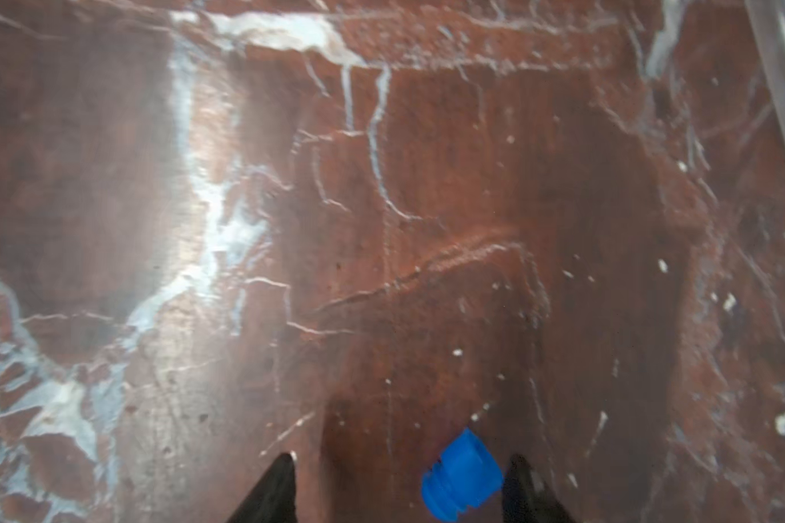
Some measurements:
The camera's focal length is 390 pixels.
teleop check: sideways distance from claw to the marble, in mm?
left 20 millimetres
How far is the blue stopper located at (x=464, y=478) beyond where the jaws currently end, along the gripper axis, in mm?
7 millimetres
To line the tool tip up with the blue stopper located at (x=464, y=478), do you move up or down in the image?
down
